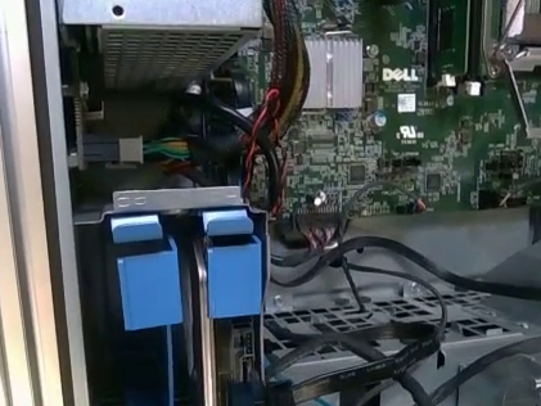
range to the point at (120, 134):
29 cm
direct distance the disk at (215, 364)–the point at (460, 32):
25 cm
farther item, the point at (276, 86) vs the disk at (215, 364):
the point at (276, 86)
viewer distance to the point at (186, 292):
18 cm
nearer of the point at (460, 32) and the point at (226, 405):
the point at (226, 405)
